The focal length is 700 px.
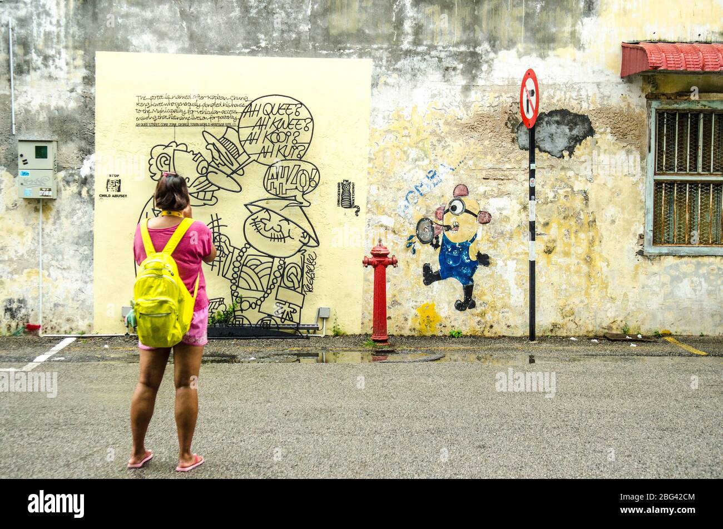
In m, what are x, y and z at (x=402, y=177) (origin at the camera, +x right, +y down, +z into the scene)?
(0.51, -1.08, 8.70)

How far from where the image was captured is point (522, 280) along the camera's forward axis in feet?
28.9

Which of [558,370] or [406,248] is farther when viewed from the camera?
[406,248]

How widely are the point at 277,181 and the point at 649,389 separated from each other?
4.84m

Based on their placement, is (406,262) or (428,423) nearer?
(428,423)

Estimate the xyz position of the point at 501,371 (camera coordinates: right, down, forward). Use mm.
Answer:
(1394, 1070, 6941)

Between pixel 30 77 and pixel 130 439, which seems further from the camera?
pixel 30 77

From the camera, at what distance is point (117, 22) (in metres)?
8.39

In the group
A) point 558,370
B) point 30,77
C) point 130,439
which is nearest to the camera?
point 130,439

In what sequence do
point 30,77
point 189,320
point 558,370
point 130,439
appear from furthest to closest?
point 30,77
point 558,370
point 130,439
point 189,320

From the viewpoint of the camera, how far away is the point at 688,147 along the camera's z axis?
886cm

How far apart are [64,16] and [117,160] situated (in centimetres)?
180

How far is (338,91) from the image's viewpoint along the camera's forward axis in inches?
339

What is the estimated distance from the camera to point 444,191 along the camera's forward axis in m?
8.73

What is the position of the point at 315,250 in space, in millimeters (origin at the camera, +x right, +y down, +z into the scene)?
(-571, -173, 8664)

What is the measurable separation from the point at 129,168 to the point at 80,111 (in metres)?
0.88

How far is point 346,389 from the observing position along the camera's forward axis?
623 cm

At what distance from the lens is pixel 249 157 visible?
28.2ft

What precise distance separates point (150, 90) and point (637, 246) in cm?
636

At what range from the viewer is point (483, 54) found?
8688mm

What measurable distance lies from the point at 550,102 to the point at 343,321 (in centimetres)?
379

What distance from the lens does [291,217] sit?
864 centimetres
